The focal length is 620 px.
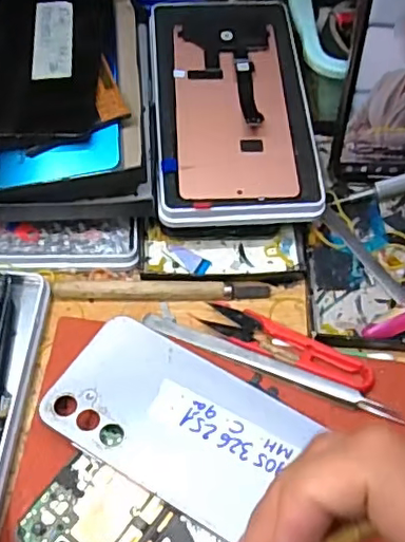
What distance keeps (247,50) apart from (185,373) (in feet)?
0.744

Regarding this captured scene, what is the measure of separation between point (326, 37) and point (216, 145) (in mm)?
114

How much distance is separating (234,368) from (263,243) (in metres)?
0.091

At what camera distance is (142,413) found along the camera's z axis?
323 millimetres

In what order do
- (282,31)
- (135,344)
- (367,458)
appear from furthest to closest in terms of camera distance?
(282,31) → (135,344) → (367,458)

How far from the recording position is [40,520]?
29.9cm

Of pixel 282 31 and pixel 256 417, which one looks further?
pixel 282 31

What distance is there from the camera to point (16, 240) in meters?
0.377

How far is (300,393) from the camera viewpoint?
13.59 inches

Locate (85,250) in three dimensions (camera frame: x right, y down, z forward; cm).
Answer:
(-7.1, -1.2, 37.6)

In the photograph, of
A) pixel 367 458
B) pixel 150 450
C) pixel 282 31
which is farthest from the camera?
pixel 282 31

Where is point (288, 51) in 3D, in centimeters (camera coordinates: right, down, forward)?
(5.9, -15.0, 42.4)

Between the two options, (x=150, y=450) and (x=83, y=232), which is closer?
(x=150, y=450)

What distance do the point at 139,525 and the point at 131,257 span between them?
0.156 metres

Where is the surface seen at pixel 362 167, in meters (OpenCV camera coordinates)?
(0.108, -0.070, 0.416)

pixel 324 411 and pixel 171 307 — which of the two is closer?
pixel 324 411

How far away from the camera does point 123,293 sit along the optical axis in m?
0.370

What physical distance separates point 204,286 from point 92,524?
5.77 inches

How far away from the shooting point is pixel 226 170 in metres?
0.374

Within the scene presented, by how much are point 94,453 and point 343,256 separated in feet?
0.642

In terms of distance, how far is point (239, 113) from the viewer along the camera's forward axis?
397 mm

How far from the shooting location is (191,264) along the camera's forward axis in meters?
0.390

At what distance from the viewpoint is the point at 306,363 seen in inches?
13.69
